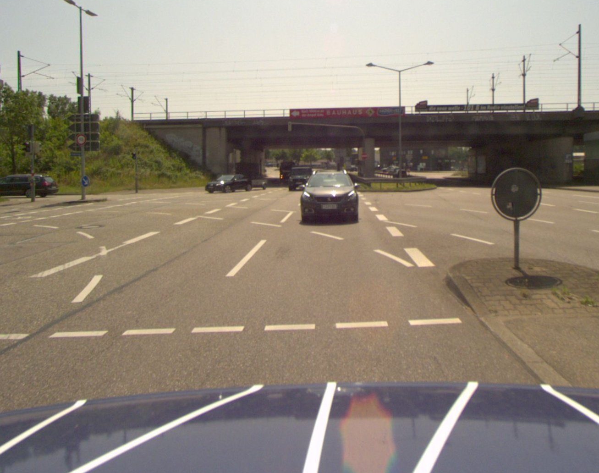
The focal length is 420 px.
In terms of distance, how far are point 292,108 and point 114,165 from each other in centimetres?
1794

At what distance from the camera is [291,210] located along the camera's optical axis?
1716 cm

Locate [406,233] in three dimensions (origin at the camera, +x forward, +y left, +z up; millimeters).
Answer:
(10377, -2712, 72)

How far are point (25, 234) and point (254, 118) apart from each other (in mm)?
33782

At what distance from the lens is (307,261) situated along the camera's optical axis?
310 inches

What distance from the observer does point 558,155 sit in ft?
131

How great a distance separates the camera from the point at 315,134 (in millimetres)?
44842

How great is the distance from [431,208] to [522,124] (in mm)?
31091

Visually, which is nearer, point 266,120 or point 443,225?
point 443,225

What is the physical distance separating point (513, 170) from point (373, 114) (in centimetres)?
2192

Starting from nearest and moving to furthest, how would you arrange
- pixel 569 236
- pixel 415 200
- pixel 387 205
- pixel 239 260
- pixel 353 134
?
pixel 239 260
pixel 569 236
pixel 387 205
pixel 415 200
pixel 353 134

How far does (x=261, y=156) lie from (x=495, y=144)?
36.7 meters

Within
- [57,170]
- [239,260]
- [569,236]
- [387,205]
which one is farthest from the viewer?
[57,170]

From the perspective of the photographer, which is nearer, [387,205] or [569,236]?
[569,236]

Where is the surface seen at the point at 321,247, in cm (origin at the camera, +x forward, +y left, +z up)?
(923, -52, -21)

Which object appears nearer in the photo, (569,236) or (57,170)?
(569,236)

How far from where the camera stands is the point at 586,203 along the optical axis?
65.1ft

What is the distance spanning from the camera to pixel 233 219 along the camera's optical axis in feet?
48.1

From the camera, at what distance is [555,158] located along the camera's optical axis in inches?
1597

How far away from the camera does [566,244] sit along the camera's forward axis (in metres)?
8.65

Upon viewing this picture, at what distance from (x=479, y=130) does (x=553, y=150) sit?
26.2ft

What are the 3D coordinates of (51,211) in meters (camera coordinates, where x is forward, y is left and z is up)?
(19.34, 10.83, 1.20)

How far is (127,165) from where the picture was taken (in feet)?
129
